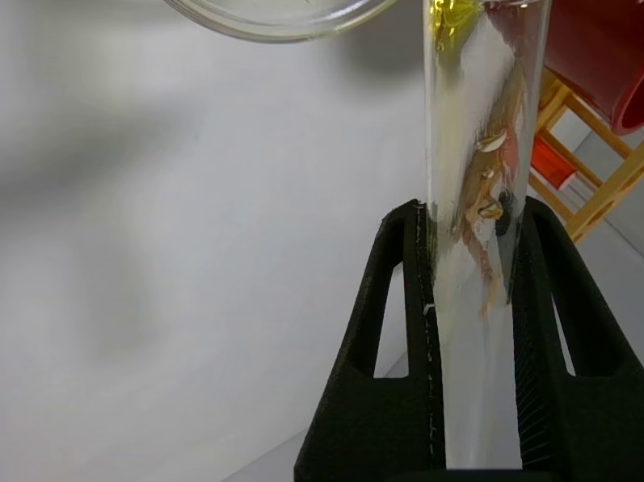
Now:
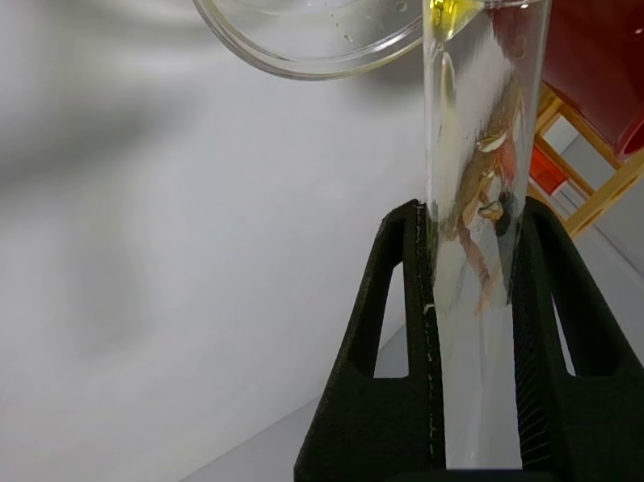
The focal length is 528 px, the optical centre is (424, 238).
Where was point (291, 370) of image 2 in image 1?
[303, 376]
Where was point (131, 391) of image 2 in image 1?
[137, 396]
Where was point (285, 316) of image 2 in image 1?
[293, 318]
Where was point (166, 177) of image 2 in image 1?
[154, 167]
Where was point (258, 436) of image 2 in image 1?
[274, 446]
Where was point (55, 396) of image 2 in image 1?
[57, 400]
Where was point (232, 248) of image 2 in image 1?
[230, 245]
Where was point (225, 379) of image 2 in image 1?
[234, 385]
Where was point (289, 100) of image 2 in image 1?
[277, 86]
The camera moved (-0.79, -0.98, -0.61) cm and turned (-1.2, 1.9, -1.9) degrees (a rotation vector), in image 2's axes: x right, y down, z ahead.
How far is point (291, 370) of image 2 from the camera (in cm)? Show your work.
Same point in image 1: (303, 376)
Lens distortion: small
Corrected for the turn = (303, 376) rotated by (1.2, -1.9, 1.9) degrees = (281, 361)
Parallax in x = 281 − 291 = -10 px
Pixels from centre = 281 − 424 = -143 px
Depth = (focal length × move right − pixels from centre × move ahead) / parallax = (528 × (-0.79) − (-143) × (-0.61)) / (-10) = (-417.12 − 87.23) / (-10) = -504.35 / (-10) = 50.4 cm
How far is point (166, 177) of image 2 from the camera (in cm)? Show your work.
Same point in image 1: (154, 167)
Lens distortion: small
Corrected for the turn = (154, 167) rotated by (1.2, -1.9, 1.9) degrees = (133, 145)
Parallax in x = 133 − 166 = -33 px
Pixels from centre = 133 − 424 = -291 px
Depth = (focal length × move right − pixels from centre × move ahead) / parallax = (528 × (-0.79) − (-291) × (-0.61)) / (-33) = (-417.12 − 177.51) / (-33) = -594.63 / (-33) = 18.0 cm
